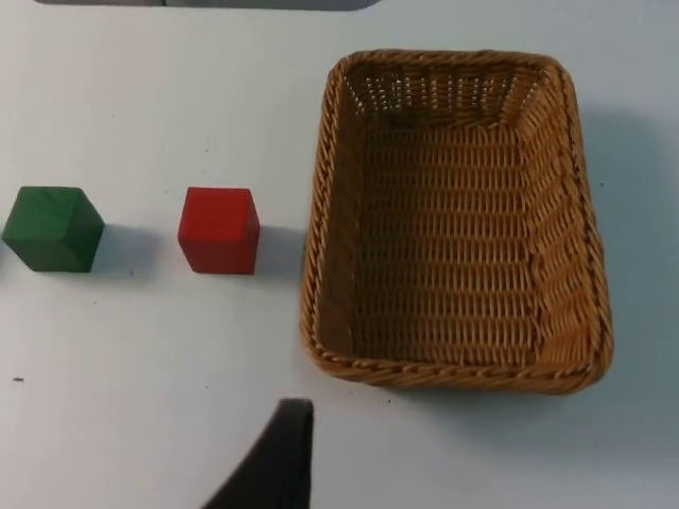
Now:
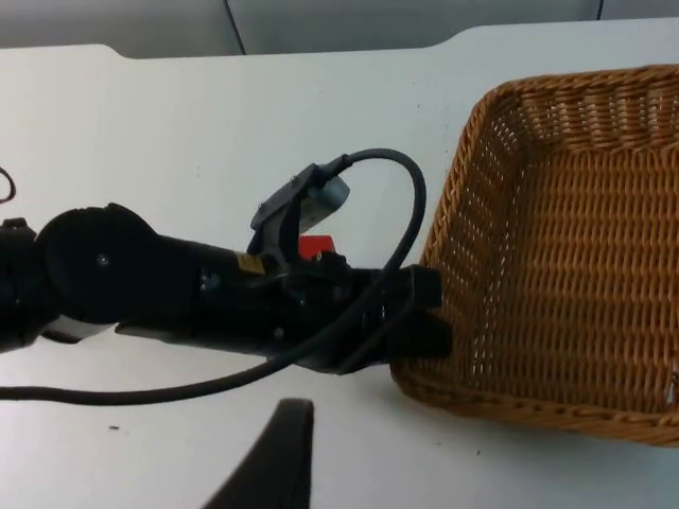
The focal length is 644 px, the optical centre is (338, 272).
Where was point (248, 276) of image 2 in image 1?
moved
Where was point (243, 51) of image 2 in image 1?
[164, 3]
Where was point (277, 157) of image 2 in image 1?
[197, 111]
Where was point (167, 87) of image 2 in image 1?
[81, 33]
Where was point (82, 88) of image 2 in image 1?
out of view
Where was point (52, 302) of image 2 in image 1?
moved
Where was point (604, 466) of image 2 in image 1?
[504, 412]
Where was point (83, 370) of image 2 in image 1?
out of view
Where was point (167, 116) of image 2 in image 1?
[80, 63]
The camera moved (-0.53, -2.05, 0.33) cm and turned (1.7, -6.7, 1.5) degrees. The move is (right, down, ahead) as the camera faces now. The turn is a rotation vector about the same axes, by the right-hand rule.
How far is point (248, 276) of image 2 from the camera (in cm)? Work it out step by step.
Same point in image 1: it moved, so can't triangulate
Estimated depth ≈ 34.1 cm
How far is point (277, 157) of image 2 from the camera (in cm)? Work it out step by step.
Same point in image 1: (197, 111)
Lens distortion: small
Corrected for the turn = (197, 111) rotated by (-1.7, 6.7, -1.5) degrees = (271, 137)
Shift in y = 137 − 157 = -20 px
Pixels from centre = 137 − 272 = -135 px
Depth = (focal length × move down − pixels from centre × move ahead) ÷ shift = (644 × (-2.05) − (-135) × 0.33) ÷ (-20) = (-1320.2 − (-44.55)) ÷ (-20) = -1275.65 ÷ (-20) = 63.8 cm
